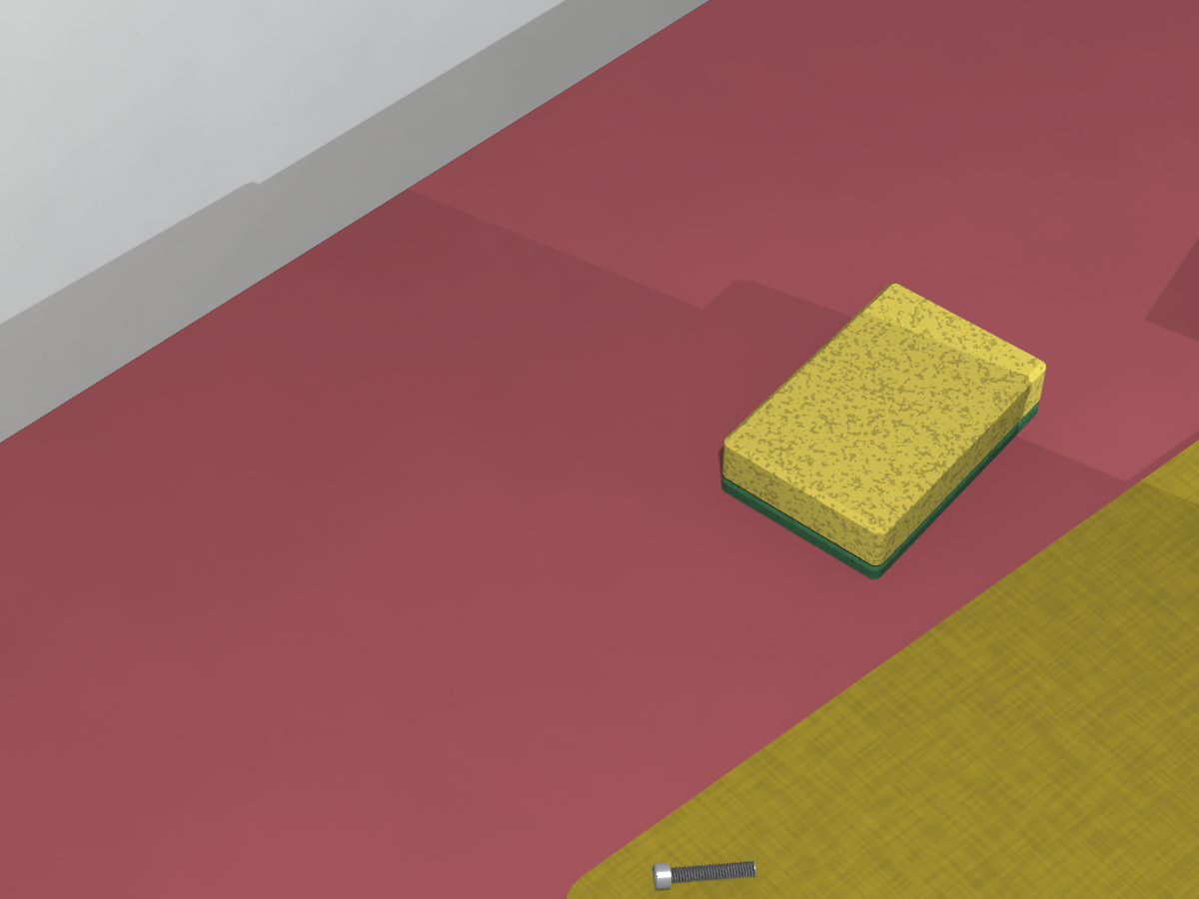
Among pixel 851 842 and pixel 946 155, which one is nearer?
pixel 851 842

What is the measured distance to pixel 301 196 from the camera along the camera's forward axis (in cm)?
100.9

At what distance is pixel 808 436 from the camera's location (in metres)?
0.822

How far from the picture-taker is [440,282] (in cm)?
90.9

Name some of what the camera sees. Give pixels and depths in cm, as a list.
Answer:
- bolt (700,872): 72.8 cm

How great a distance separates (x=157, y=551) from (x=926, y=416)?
26.2cm

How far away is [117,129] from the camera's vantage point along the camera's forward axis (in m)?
0.911

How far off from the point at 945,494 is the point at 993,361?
0.054 m

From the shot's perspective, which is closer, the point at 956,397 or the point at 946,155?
the point at 956,397

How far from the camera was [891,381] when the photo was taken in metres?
0.839

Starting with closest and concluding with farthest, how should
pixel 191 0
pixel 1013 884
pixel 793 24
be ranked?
pixel 1013 884, pixel 191 0, pixel 793 24

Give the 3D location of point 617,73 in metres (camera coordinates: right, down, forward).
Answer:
(0.007, -0.152, 0.991)

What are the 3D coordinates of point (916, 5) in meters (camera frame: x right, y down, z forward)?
(0.132, -0.185, 1.021)

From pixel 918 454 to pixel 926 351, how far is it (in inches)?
1.93

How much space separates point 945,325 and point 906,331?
14 mm

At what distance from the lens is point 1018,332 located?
2.925ft

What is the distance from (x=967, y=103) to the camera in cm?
97.8

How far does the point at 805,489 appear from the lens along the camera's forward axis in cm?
80.8
